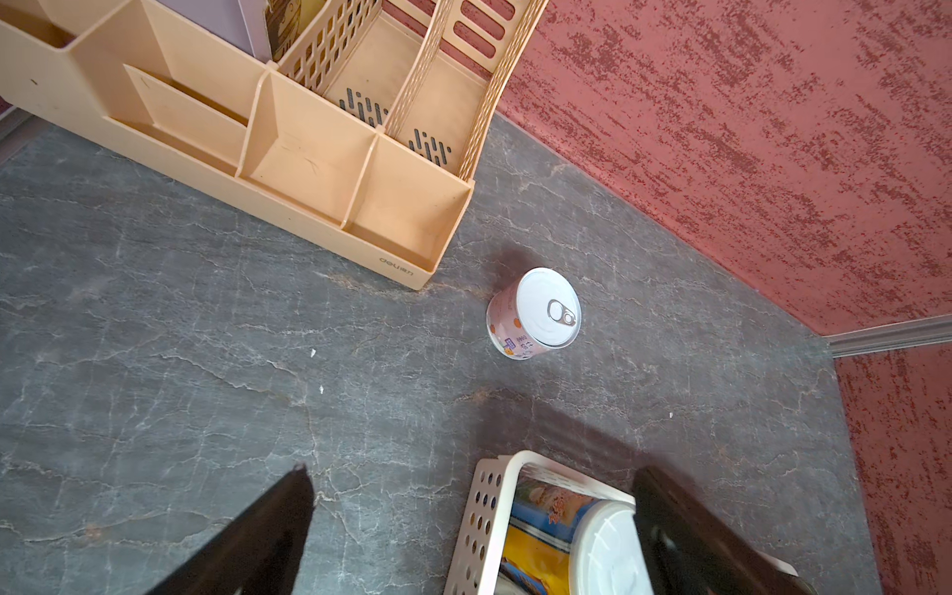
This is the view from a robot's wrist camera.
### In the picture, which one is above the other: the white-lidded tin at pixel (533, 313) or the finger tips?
the white-lidded tin at pixel (533, 313)

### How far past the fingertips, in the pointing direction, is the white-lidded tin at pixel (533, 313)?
about 21 centimeters

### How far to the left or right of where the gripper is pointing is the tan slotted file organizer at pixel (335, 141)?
left 11 centimeters

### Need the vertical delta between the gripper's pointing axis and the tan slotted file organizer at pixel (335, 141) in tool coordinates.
up 7 centimeters

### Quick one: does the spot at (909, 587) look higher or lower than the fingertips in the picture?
lower

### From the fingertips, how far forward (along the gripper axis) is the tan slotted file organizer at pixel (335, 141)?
about 23 centimeters

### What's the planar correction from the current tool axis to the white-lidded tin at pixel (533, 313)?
right 6 centimeters, down 7 centimeters

